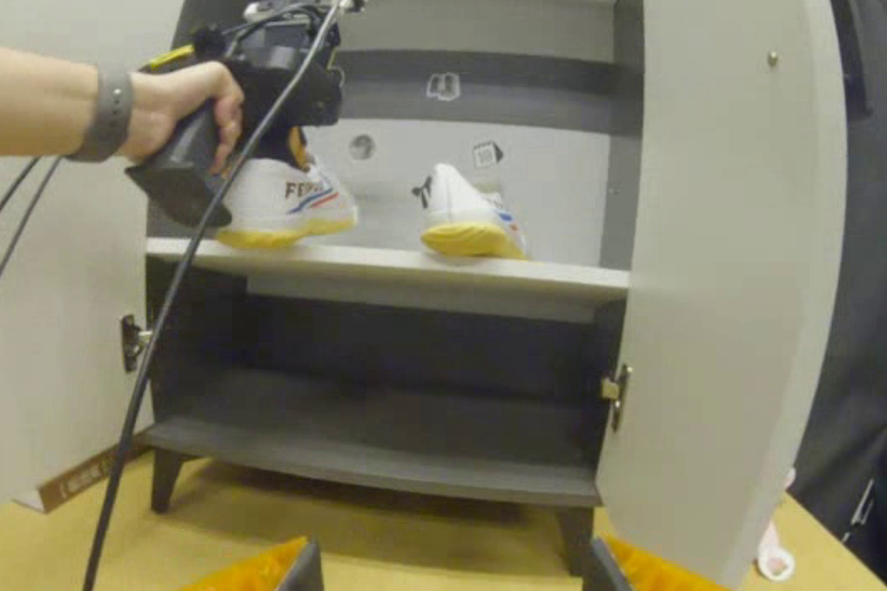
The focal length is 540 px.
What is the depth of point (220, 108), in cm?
27.3
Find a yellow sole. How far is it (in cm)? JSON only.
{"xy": [457, 239], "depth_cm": 40.8}
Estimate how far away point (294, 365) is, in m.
0.743
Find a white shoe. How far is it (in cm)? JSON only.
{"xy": [293, 205], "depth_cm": 38.5}
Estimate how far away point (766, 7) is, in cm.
17.6
